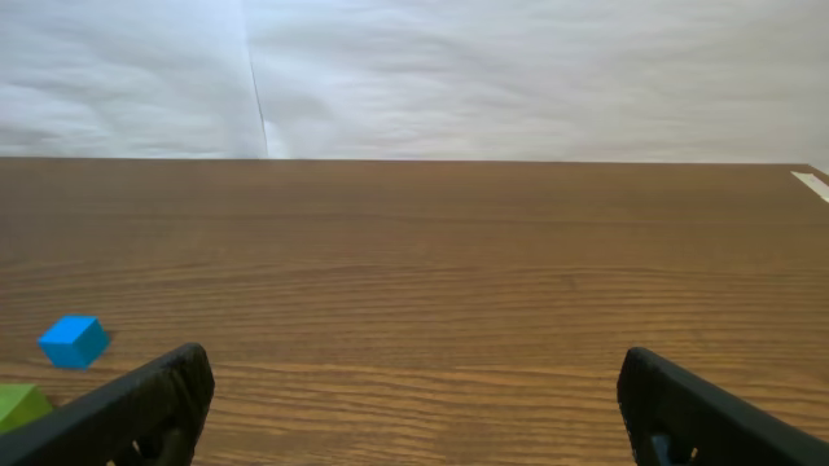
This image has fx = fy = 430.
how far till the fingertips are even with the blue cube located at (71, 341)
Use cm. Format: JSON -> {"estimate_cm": 15.1}
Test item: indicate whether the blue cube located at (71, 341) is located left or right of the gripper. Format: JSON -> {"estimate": "left"}
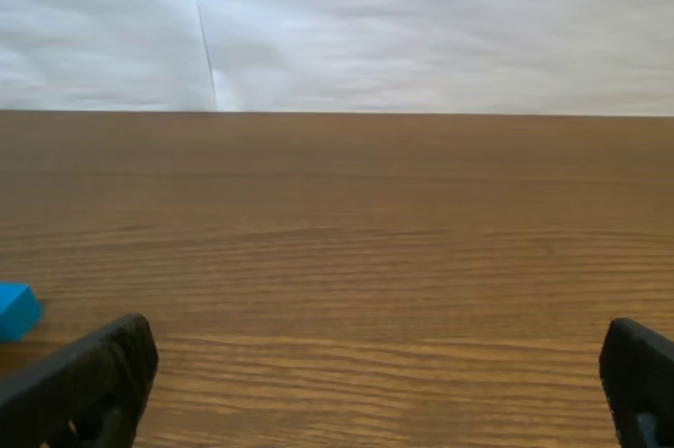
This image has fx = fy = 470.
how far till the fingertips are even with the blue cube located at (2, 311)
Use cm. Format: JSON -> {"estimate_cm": 15.1}
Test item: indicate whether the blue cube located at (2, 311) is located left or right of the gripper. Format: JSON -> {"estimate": "left"}
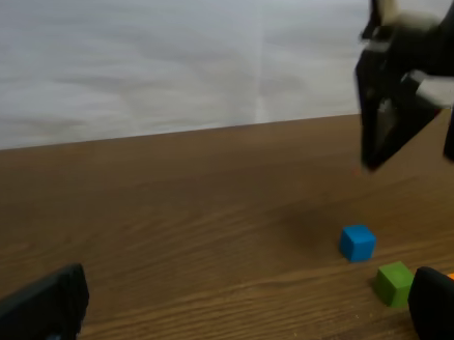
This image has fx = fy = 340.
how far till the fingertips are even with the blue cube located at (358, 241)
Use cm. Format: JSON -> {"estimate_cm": 21.2}
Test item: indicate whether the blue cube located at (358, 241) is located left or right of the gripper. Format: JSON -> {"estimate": "right"}
